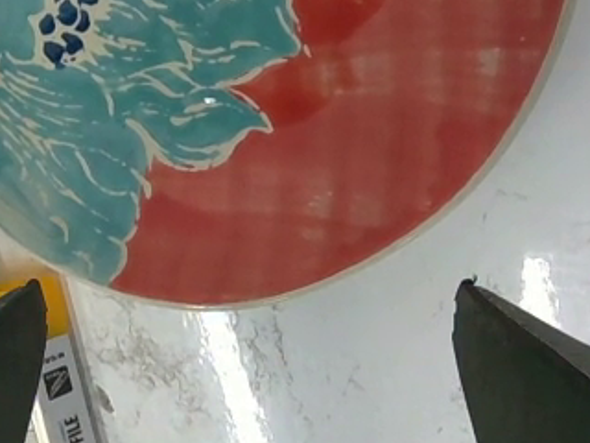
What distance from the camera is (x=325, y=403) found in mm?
268

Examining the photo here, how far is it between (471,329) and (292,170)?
8.7cm

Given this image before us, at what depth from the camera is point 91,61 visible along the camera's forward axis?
22.5cm

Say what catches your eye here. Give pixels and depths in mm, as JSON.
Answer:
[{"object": "teal plate", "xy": [224, 17], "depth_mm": 213}]

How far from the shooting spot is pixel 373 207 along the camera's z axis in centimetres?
20.0

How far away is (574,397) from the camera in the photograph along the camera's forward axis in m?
0.096

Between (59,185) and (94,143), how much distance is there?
0.70 inches

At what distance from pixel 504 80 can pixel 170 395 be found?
0.176 meters

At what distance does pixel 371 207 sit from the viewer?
0.201m

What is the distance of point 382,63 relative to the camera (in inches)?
7.90

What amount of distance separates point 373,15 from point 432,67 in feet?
0.074

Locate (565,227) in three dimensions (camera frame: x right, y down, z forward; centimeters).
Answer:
(8.6, 0.2, 23.5)

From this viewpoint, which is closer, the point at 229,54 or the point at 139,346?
the point at 229,54

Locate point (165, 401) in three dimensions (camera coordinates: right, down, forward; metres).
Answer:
(-0.052, 0.071, 0.284)

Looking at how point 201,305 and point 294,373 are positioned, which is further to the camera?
point 294,373

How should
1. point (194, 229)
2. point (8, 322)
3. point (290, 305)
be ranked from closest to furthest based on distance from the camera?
point (8, 322) → point (194, 229) → point (290, 305)

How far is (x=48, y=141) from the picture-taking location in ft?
0.752

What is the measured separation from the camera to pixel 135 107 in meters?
0.225
